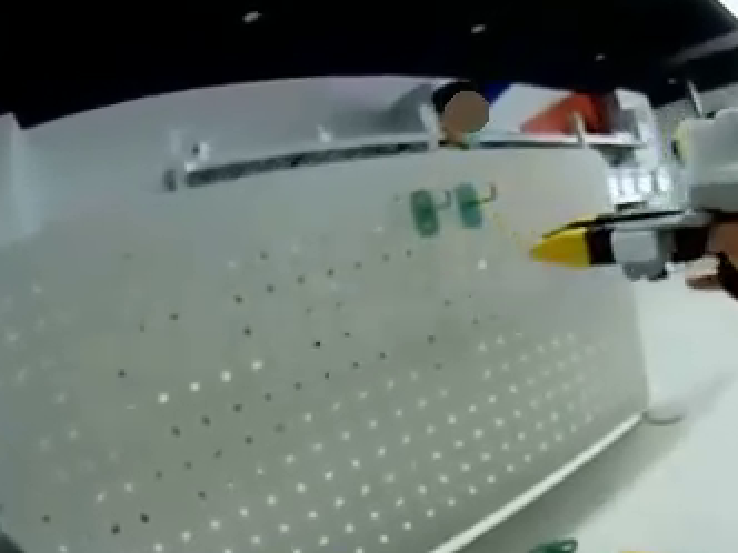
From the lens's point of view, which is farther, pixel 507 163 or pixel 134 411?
pixel 507 163

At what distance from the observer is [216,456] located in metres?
0.33

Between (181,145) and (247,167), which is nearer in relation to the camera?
(247,167)

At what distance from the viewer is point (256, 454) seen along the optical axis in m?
0.34

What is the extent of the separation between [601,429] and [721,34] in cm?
521.8

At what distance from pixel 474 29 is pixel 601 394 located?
132.16 inches

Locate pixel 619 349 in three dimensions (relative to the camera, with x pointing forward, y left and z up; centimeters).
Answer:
(53.5, -31.5, -8.9)

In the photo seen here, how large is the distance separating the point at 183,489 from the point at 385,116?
3.29 meters

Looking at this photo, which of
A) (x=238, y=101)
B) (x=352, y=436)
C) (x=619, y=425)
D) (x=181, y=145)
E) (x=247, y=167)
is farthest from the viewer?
(x=238, y=101)

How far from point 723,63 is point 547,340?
5.65 meters

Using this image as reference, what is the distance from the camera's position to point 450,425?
1.365 feet

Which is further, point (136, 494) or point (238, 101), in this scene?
point (238, 101)

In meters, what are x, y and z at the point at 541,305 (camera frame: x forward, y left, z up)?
(0.482, -0.184, -0.029)

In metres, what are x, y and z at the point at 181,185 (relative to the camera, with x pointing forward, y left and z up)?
(2.128, 0.915, 0.450)

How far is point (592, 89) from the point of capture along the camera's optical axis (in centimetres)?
428.9

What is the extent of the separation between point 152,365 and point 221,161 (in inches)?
83.55

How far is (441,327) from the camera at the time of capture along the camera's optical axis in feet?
1.40

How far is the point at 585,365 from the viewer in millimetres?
505

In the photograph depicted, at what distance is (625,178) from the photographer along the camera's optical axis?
154.10 inches

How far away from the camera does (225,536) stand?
12.56 inches

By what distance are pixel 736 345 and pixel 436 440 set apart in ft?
2.18

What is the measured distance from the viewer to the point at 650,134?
4317 millimetres

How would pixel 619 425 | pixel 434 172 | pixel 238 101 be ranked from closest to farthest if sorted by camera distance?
pixel 434 172 → pixel 619 425 → pixel 238 101
